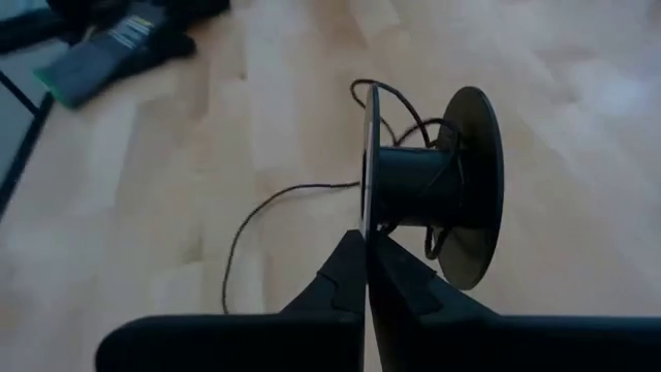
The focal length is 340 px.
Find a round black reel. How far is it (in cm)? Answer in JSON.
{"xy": [450, 200], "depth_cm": 11.3}
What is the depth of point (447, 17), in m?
0.341
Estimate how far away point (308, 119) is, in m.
0.300
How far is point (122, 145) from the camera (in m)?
0.332
